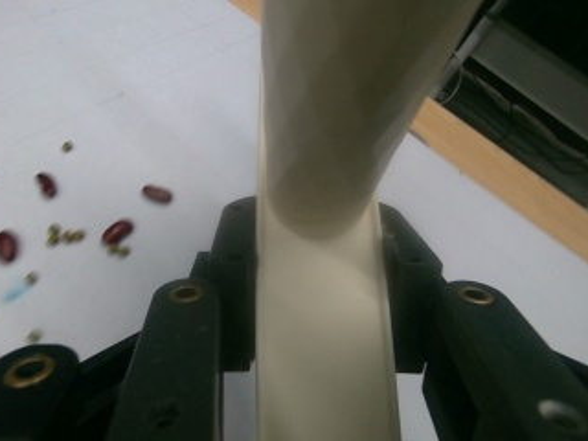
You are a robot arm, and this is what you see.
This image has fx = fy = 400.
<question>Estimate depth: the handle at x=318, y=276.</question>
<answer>0.087m.</answer>
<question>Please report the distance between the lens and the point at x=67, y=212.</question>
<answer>0.192m.</answer>
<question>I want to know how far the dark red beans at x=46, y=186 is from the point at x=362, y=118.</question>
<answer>0.187m.</answer>
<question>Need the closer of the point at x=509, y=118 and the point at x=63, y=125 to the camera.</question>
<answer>The point at x=63, y=125.</answer>
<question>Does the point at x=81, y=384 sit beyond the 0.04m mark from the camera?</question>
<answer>Yes.</answer>
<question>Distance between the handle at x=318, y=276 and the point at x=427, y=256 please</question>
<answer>0.023m.</answer>
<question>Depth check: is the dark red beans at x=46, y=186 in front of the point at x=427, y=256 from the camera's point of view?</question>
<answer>No.</answer>
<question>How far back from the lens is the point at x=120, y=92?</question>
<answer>0.245m.</answer>
